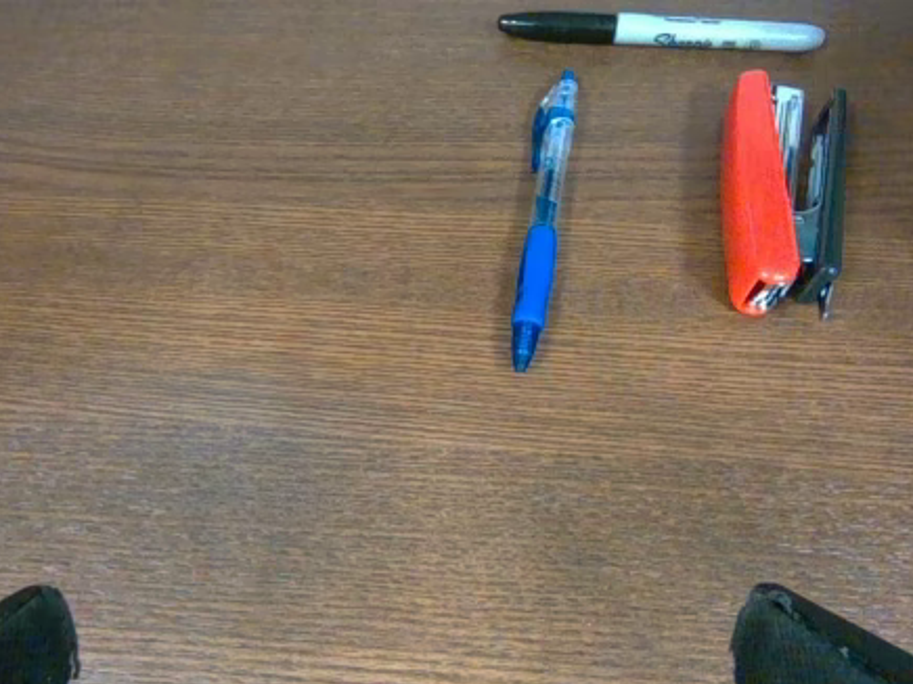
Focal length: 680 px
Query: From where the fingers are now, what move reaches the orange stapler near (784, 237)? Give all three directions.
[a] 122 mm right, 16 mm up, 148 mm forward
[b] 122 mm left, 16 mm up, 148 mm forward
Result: a
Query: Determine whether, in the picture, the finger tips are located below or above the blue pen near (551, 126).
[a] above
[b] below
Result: b
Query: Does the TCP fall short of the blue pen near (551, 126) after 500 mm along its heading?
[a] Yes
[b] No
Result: b
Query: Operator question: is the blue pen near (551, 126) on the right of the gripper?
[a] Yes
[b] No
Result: a
